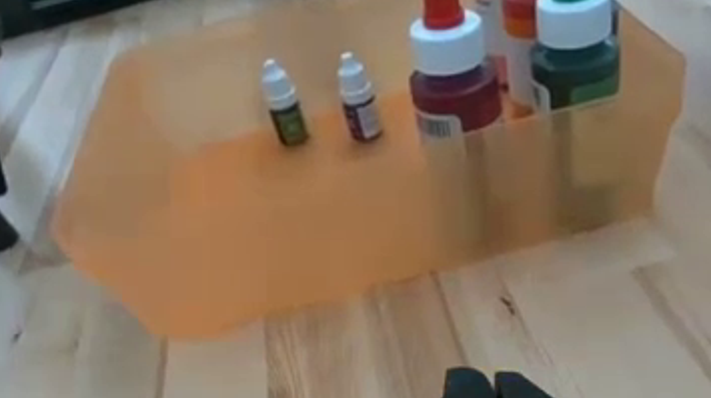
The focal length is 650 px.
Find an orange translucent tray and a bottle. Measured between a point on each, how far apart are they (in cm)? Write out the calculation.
Orange translucent tray: pixel (229, 227), depth ≈ 24.2 cm
Bottle: pixel (455, 91), depth ≈ 23.8 cm
Offset across the image ≈ 9.8 cm
Depth offset = 24.2 - 23.8 = 0.4 cm
Distance = sqrt(offset across the image^2 + depth offset^2) = sqrt(9.8^2 + 0.4^2) = 9.8 cm
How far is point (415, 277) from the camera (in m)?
0.286
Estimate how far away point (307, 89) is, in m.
0.388
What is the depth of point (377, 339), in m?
0.266
